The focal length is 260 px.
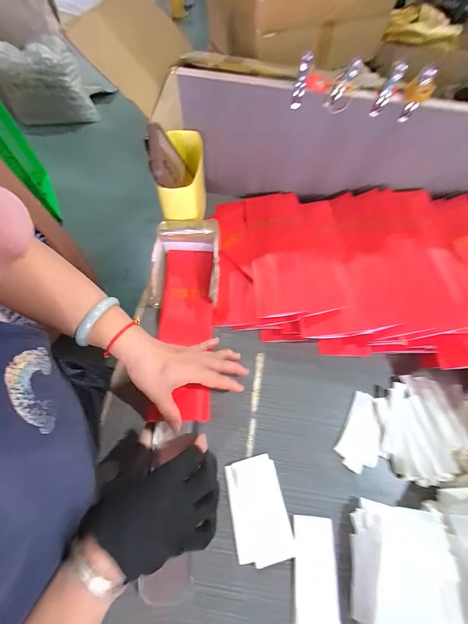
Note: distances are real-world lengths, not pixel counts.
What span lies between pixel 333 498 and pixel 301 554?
0.069m

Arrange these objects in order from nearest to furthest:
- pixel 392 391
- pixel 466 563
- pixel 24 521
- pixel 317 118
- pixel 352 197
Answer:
pixel 24 521 → pixel 466 563 → pixel 392 391 → pixel 317 118 → pixel 352 197

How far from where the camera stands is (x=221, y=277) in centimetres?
44.8

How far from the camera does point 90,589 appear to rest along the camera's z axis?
0.213 metres

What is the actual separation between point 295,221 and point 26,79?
2142 millimetres

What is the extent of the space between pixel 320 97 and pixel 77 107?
2.143 m

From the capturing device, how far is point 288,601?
0.277 meters

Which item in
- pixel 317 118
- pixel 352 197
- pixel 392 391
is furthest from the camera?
pixel 352 197

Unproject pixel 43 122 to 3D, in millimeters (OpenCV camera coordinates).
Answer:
(-1311, -1301, 1791)

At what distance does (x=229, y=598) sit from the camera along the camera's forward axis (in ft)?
0.905

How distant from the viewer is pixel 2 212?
0.750ft

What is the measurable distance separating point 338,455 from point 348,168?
18.28 inches

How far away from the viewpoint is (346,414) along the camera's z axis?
366 mm

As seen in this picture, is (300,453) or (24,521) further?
(300,453)

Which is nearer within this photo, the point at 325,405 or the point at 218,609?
the point at 218,609

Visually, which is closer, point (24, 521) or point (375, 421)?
point (24, 521)

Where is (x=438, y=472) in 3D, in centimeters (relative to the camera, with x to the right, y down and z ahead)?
(24.9, 19.6, 31.8)

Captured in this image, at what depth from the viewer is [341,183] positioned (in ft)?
1.609

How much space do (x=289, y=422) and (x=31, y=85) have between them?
2.392 m

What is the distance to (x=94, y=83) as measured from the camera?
170.5 centimetres

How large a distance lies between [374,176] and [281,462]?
1.635 ft

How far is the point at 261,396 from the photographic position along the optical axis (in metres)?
0.375

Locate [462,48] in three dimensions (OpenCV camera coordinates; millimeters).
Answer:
(1078, -1240, 1229)
